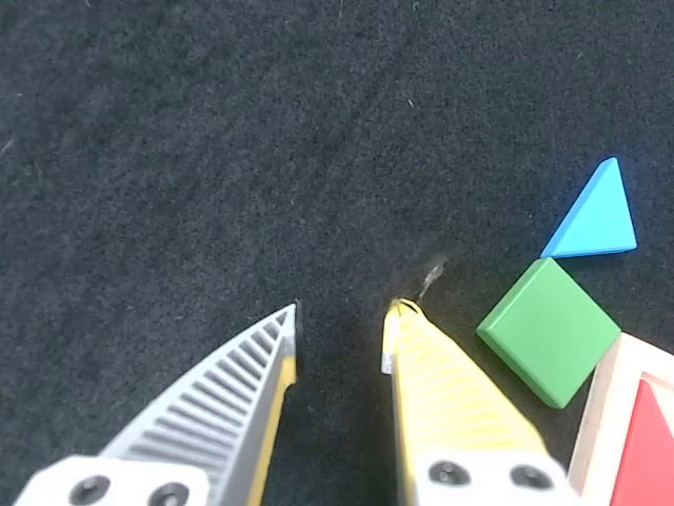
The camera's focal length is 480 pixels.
### the depth at the green square at (548,330)? Give it in centimetres.
Around 15.1 centimeters.

### Of the two, the point at (588,142) and the point at (282,338), which is closest to the camera?
The point at (282,338) is closer.

### Is the gap between the camera and the point at (319,342) smaller than 8 centimeters? (yes/no)
no

